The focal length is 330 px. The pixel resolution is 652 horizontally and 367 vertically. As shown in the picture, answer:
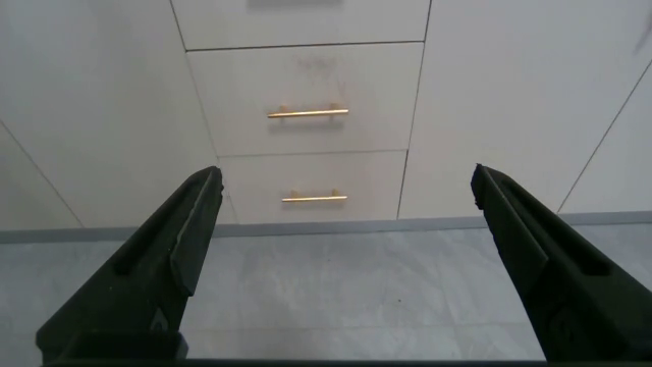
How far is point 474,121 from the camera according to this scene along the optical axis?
664mm

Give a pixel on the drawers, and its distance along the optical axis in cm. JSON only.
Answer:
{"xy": [305, 102], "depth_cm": 62.6}

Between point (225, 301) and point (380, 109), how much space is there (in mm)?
561

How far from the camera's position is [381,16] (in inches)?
20.58

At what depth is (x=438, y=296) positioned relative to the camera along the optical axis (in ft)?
2.474

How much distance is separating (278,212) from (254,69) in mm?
372

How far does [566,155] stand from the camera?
733 millimetres

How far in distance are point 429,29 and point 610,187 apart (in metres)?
0.656

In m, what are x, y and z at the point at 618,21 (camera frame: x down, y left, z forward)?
(-0.264, -0.483, 0.538)

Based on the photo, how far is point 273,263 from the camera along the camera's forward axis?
0.842m

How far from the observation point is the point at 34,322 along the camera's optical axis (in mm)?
780

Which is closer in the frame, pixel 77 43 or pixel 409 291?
pixel 77 43

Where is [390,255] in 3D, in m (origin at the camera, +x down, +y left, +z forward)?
(0.183, -0.167, 0.837)

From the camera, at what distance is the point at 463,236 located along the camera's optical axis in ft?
2.834

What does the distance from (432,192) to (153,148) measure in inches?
24.98

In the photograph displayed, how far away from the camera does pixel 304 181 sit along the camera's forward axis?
2.503 feet

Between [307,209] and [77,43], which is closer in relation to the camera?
[77,43]
